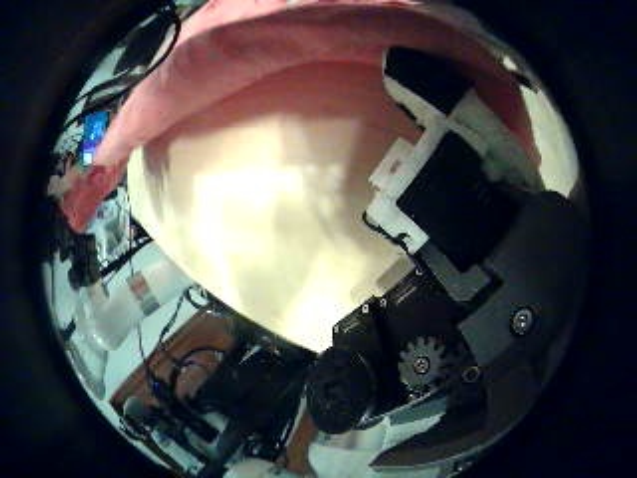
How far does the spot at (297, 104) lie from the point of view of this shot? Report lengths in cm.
Estimated at 8.0cm.

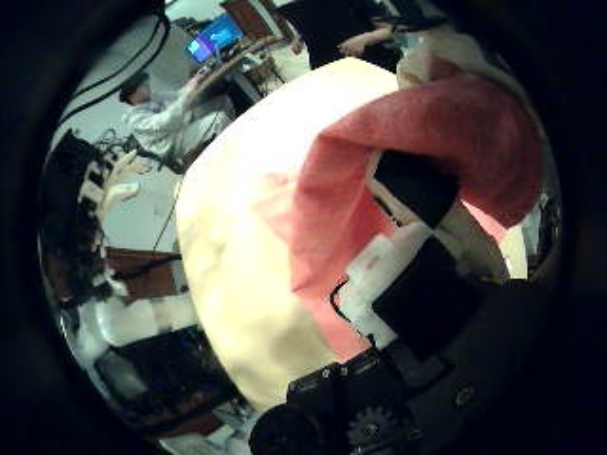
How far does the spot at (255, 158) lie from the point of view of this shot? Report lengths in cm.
Estimated at 27.8cm.

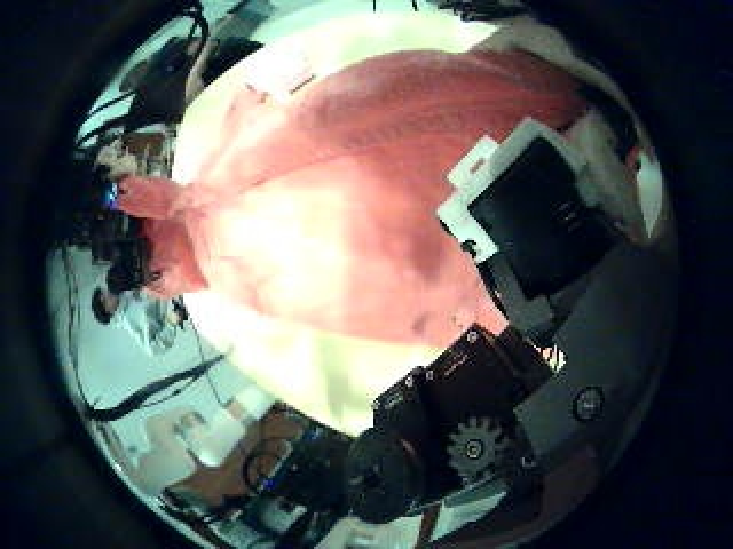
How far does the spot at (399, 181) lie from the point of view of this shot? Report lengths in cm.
Estimated at 12.7cm.

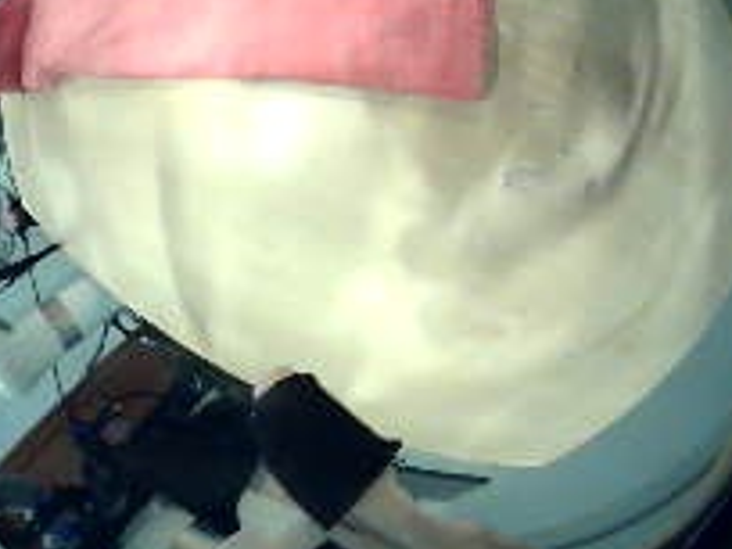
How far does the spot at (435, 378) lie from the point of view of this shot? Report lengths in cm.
Estimated at 23.8cm.

